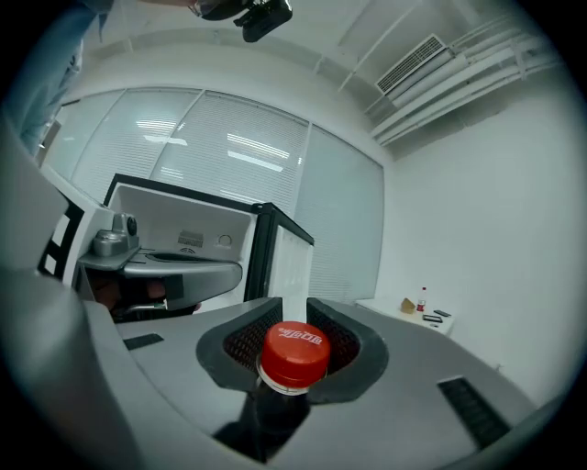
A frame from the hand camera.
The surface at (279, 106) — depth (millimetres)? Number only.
1038
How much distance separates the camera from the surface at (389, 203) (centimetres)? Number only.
149.3
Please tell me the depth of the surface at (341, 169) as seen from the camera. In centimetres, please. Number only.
125.5
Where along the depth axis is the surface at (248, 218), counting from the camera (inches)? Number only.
13.4
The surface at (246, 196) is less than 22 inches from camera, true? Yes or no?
No.
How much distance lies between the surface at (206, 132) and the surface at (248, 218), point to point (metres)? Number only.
1.030
